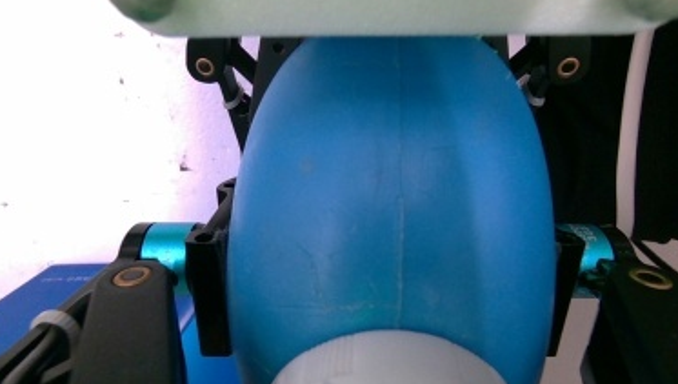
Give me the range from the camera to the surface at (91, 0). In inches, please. Around 10.6 in.
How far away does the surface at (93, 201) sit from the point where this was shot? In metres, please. Looks like 0.315 m.
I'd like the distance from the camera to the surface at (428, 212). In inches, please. Maybe 2.5 in.
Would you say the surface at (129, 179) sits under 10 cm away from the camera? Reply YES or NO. NO
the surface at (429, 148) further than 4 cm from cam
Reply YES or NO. YES
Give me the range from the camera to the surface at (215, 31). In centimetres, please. It's roughly 5.1 cm from the lens.
